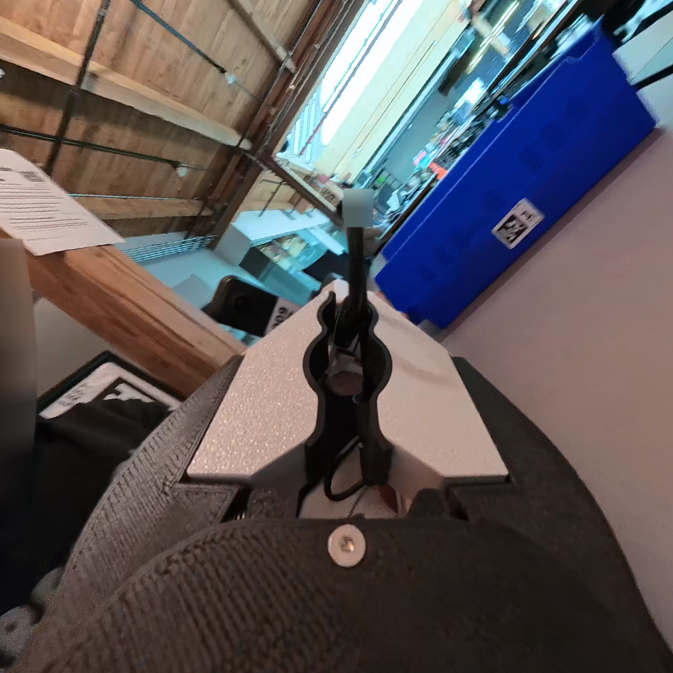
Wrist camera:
Prompt: Depth difference? the spot at (142,379) vs. the blue bin near (523,188).
Response: 60 cm

Prompt: What's the distance from my viewpoint to the spot at (200,51)?
Response: 323 cm

Prompt: What's the camera's distance to the spot at (245,338)?
Response: 283 cm

Prompt: Please report the distance between the lens and the spot at (85,10).
Response: 226 cm

Prompt: Calculate the distance from the blue bin near (523,188) to the spot at (149,274).
Response: 106 cm

